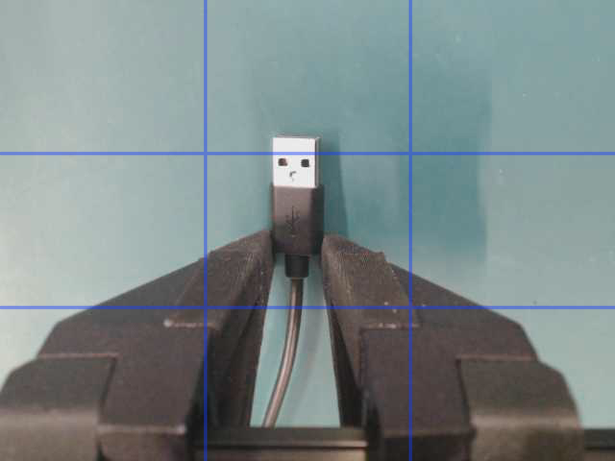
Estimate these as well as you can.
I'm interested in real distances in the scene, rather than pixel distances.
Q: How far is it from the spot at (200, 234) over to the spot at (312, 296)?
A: Estimated: 0.038 meters.
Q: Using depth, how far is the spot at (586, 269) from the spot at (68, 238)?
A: 0.148 meters or so.
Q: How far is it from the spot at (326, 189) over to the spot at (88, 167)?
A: Best guess: 0.068 meters.
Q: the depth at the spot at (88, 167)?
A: Roughly 0.177 meters.
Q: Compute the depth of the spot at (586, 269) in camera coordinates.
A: 0.173 meters, roughly.
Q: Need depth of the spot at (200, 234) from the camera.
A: The spot at (200, 234) sits about 0.180 meters away.
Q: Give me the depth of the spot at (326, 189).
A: About 0.174 meters from the camera.
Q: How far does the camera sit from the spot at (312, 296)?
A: Estimated at 0.186 meters.
